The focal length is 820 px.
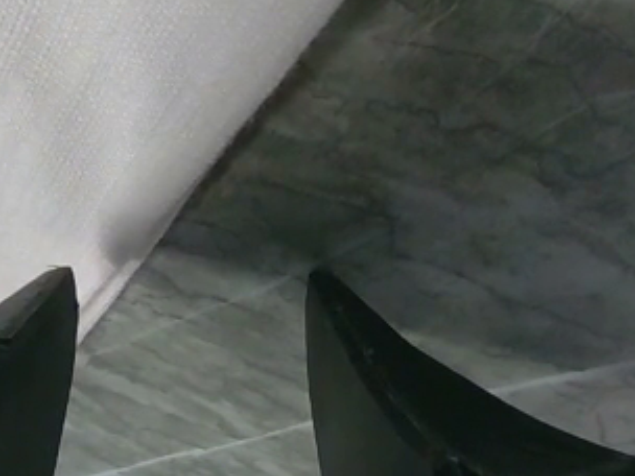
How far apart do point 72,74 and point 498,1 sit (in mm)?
68

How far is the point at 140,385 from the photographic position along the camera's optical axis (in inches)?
7.83

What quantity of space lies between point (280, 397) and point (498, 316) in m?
0.060

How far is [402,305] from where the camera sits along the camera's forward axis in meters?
0.149

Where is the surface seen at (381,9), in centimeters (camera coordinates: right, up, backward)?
(0.8, 3.0, -10.7)

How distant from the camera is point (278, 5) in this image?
110 millimetres

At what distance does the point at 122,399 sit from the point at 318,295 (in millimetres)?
94

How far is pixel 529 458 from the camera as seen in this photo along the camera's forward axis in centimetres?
7.2

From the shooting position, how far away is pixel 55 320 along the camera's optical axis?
12.6cm

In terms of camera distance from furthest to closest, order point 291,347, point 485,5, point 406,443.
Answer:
point 291,347 → point 485,5 → point 406,443

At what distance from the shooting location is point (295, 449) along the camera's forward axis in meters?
0.198

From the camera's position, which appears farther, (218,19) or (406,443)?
(218,19)

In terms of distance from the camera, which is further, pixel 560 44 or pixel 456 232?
pixel 456 232

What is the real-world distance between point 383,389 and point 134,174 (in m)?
0.070

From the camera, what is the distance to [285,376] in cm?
17.7

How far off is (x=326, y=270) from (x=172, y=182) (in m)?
0.032

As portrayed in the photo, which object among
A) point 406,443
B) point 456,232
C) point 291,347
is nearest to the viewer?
point 406,443

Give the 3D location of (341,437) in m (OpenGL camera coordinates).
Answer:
(0.003, -0.026, -0.109)

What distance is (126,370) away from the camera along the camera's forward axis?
0.196 meters

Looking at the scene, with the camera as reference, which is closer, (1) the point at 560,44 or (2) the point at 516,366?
(1) the point at 560,44

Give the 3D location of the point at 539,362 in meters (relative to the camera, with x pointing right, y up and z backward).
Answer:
(0.038, -0.021, -0.150)

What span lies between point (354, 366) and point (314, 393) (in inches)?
1.61

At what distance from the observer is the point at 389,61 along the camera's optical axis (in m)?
0.113
